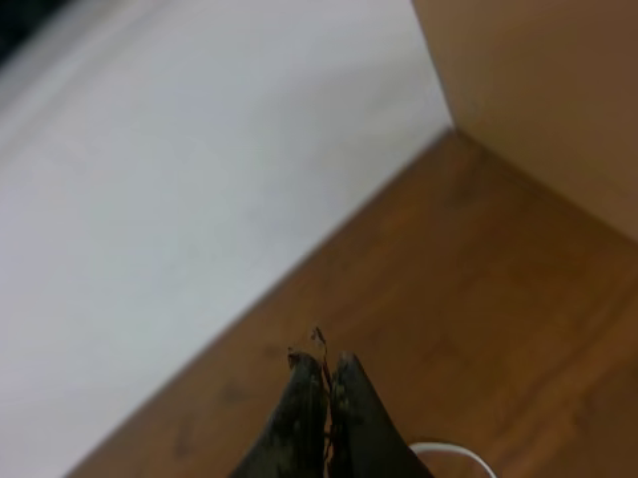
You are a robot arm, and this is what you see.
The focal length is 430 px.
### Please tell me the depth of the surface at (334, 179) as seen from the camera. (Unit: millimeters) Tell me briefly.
It's roughly 546 mm from the lens.

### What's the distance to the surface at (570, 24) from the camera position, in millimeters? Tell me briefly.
Close to 303 mm.

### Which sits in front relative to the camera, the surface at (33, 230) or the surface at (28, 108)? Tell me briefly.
The surface at (28, 108) is closest.

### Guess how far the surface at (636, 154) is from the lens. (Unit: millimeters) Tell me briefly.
It's 350 mm away.

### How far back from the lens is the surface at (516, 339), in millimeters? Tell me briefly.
It's about 448 mm away.

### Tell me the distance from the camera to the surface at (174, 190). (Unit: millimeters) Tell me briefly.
Maybe 429 mm.

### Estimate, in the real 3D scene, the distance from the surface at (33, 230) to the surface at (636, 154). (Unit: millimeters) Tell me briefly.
Around 514 mm.

